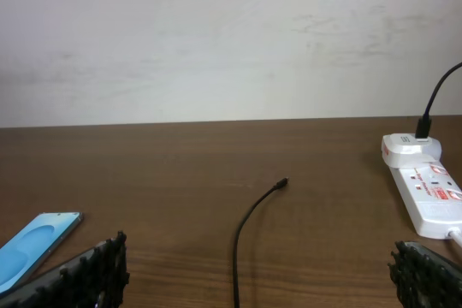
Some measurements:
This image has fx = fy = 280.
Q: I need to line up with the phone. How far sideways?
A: Left: 289 millimetres.
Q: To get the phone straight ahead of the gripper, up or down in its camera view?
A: Down.
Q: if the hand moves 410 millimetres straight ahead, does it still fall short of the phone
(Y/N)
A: N.
